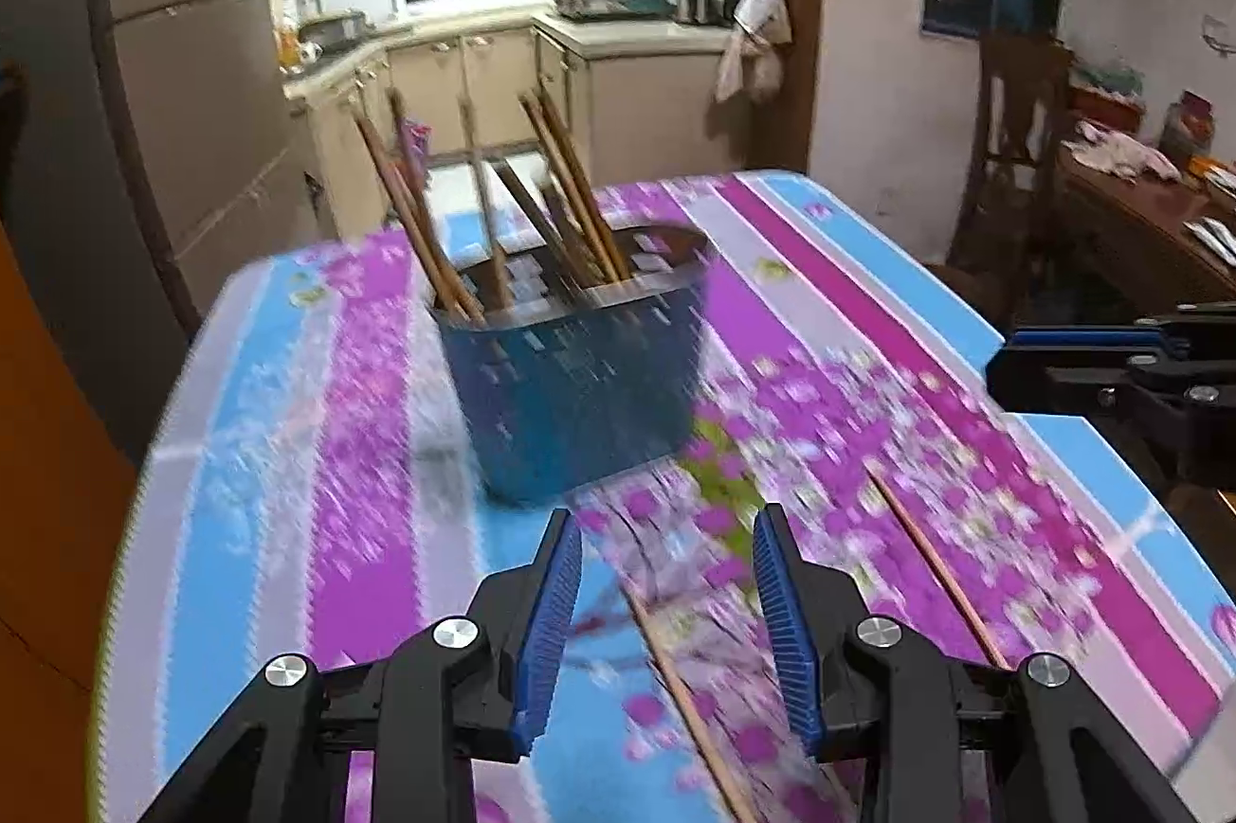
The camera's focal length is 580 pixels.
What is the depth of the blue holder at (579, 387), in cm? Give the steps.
Real size: about 13.5 cm
Edge pixels: (458, 397), (700, 332)
Size in pixels = sqrt((700 - 458)^2 + (397 - 332)^2) = 251 px
Depth = focal length * real size / size in pixels = 580 * 13.5 / 251 = 31.2 cm
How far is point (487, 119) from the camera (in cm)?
285.9
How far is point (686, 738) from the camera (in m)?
0.241
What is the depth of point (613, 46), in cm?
148.0
